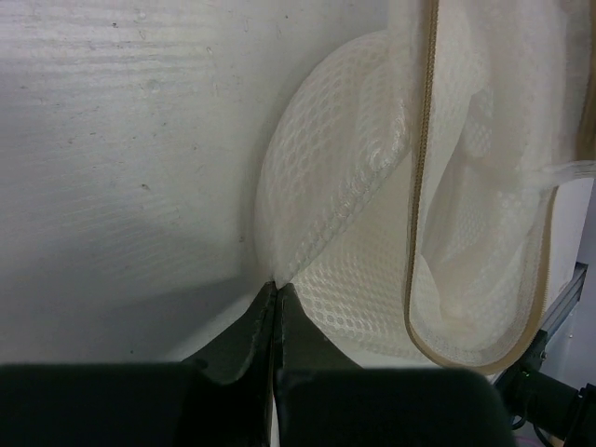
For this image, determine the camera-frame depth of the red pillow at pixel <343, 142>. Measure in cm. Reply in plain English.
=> This photo doesn't show any red pillow.
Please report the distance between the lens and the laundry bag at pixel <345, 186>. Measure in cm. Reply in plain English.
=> Somewhere near 13.4 centimetres.
